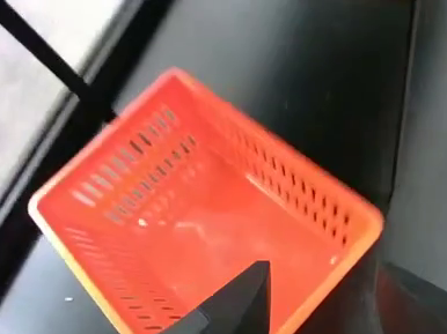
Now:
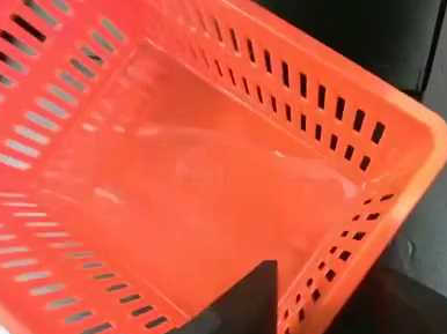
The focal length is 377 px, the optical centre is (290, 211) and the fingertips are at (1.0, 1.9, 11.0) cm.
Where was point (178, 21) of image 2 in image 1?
[228, 137]
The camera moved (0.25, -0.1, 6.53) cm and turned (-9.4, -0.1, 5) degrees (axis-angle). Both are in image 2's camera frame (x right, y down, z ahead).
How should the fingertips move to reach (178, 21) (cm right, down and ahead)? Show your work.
In image 1: (228, 137)
Lens distortion: small
With the camera's turn undone = (228, 137) rotated by (9.4, 0.1, -5) degrees = (217, 76)
Disparity in y = 76 - 21 = 55 px
Pixels from centre = 76 - 211 = -135 px
Depth = (focal length * move down - pixels from centre * move ahead) / disparity = (377 * (-0.1) - (-135) * 6.53) / 55 = (-37.7 - (-881.55)) / 55 = 843.85 / 55 = 15.3 cm
Right of the camera = (x - centre x) * depth / focal length = (178 - 290) * 15.3 / 377 = -4.5 cm
Down from the camera = (y - centre y) * depth / focal length = (21 - 211) * 15.3 / 377 = -7.7 cm
Offset = (right, down, depth) - fingertips = (-4.5, -7.7, 15.3) - (1.0, 1.9, 11.0) = (-5.5, -9.6, 4.3) cm
Between the fingers? no
